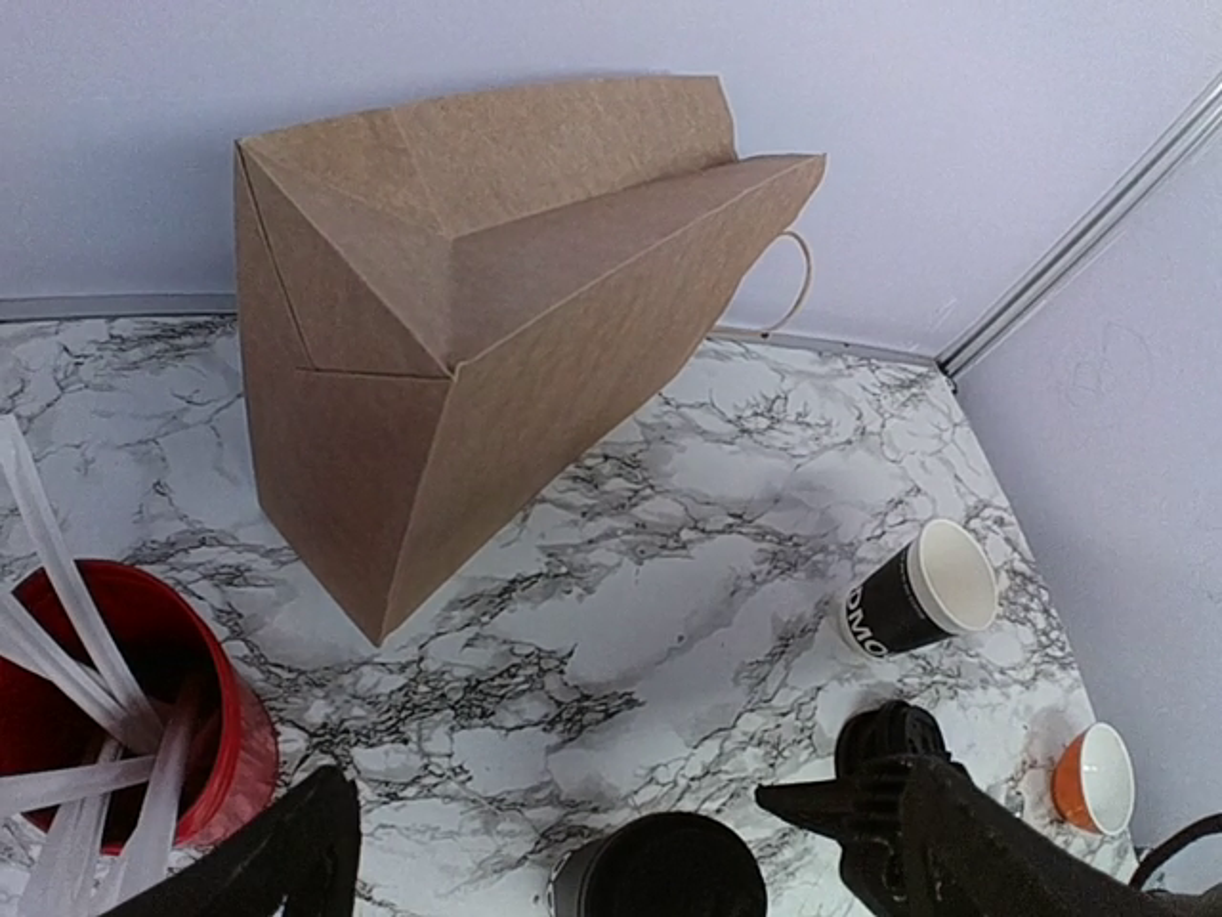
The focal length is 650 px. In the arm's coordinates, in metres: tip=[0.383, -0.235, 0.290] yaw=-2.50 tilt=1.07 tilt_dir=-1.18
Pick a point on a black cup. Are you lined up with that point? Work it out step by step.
Black cup: at (676, 864)
Spot straight below the gripper: (428, 827)
Error right in the picture: about 0.091 m
Error up in the picture: about -0.015 m
Picture right, in the arm's axes = (cos(yaw), sin(yaw)) = (cos(-2.50), sin(-2.50)) = (-0.801, -0.598)
Picture up, in the arm's axes = (-sin(yaw), cos(yaw)) = (0.598, -0.801)
Move = error right * picture right + error up * picture up = 0.091 * (-0.801, -0.598) + (-0.015) * (0.598, -0.801) = (-0.082, -0.042) m
Target = tip + move = (0.383, -0.235) + (-0.082, -0.042) = (0.301, -0.277) m
Length of the move = sqrt((-0.082)^2 + (-0.042)^2) = 0.092 m
Lined up (within 0.02 m)? 0.092 >= 0.02, so no
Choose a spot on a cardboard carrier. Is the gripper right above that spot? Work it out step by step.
Cardboard carrier: at (478, 276)
Spot straight below the gripper: (428, 827)
Error right in the picture: about -0.033 m (as if seen from straight overhead; perspective puts the point's pixel right of the landing spot)
Error up in the picture: about 0.151 m
Picture right, in the arm's axes = (cos(yaw), sin(yaw)) = (cos(-2.50), sin(-2.50)) = (-0.801, -0.598)
Picture up, in the arm's axes = (-sin(yaw), cos(yaw)) = (0.598, -0.801)
Move = error right * picture right + error up * picture up = -0.033 * (-0.801, -0.598) + 0.151 * (0.598, -0.801) = (0.117, -0.101) m
Target = tip + move = (0.383, -0.235) + (0.117, -0.101) = (0.500, -0.336) m
Length of the move = sqrt(0.117^2 + (-0.101)^2) = 0.155 m
Lined up (within 0.02 m)? 0.155 >= 0.02, so no
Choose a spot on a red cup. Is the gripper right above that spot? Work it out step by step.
Red cup: at (163, 639)
Spot straight below the gripper: (428, 827)
Error right in the picture: about -0.142 m
Error up in the picture: about 0.062 m
Picture right, in the arm's axes = (cos(yaw), sin(yaw)) = (cos(-2.50), sin(-2.50)) = (-0.801, -0.598)
Picture up, in the arm's axes = (-sin(yaw), cos(yaw)) = (0.598, -0.801)
Move = error right * picture right + error up * picture up = -0.142 * (-0.801, -0.598) + 0.062 * (0.598, -0.801) = (0.151, 0.035) m
Target = tip + move = (0.383, -0.235) + (0.151, 0.035) = (0.534, -0.200) m
Length of the move = sqrt(0.151^2 + 0.035^2) = 0.155 m
Lined up (within 0.02 m)? 0.155 >= 0.02, so no
